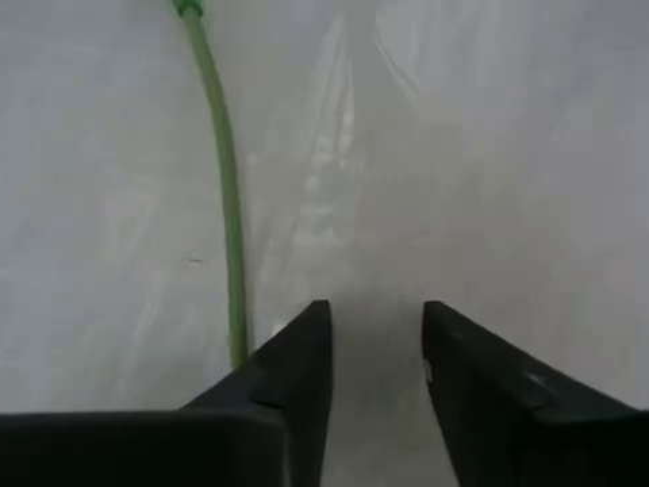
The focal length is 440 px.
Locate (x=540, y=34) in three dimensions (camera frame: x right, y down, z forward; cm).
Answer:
(6.4, -6.2, 12.7)

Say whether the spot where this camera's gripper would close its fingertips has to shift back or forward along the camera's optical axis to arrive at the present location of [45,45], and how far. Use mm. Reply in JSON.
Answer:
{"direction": "forward", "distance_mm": 24}

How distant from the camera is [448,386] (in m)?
0.09

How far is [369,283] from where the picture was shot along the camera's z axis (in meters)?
0.11

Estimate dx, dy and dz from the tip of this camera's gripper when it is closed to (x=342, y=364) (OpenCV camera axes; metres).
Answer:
(-0.009, 0.010, 0.001)

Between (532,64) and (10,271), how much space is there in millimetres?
157

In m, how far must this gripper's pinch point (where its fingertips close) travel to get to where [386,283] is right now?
0.01

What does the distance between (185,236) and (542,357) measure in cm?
9.8

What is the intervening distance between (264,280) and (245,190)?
0.084 feet

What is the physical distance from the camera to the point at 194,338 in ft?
0.37

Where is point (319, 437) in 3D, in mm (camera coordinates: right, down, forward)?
(-1, 38, 86)

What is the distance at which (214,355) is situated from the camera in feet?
0.37

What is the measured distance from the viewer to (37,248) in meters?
0.12

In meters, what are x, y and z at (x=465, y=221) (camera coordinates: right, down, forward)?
(0.038, -0.006, 0.116)

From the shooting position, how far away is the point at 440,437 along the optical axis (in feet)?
0.35

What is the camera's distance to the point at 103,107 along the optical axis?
0.420 feet

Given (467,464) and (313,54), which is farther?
(313,54)

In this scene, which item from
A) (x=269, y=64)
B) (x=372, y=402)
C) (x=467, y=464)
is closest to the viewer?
(x=467, y=464)

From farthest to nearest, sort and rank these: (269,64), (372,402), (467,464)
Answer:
(269,64) → (372,402) → (467,464)

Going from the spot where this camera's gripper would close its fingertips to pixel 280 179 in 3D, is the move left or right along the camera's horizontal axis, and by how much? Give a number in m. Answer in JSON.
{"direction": "left", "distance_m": 0.025}

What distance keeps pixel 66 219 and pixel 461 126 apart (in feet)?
0.37

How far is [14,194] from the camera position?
124mm

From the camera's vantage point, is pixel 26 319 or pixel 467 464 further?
pixel 26 319

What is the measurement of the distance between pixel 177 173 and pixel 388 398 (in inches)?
3.24

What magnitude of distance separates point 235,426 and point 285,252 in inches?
3.11

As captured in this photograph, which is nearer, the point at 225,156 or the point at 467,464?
the point at 467,464

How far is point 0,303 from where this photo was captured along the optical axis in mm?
117
